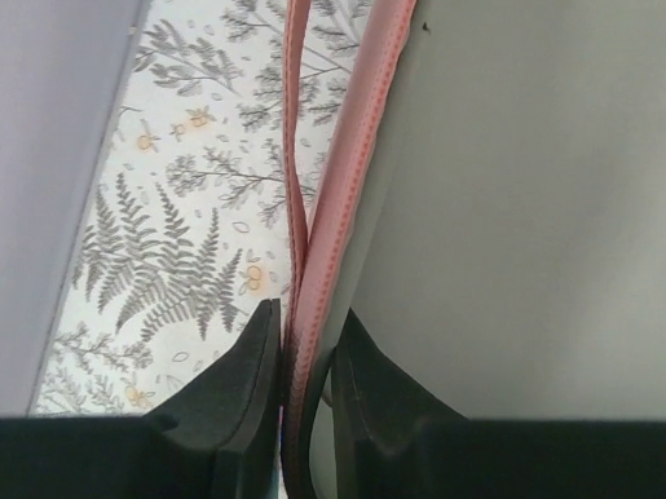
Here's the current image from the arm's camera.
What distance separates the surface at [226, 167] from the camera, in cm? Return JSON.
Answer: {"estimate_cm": 30.9}
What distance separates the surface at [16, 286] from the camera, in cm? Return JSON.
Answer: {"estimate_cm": 36.6}
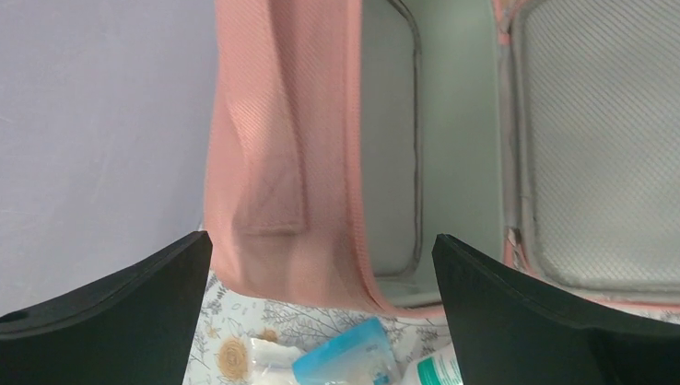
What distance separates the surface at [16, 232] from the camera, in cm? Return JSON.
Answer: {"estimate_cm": 34.9}
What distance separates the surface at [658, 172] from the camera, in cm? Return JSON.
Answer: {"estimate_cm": 27.3}
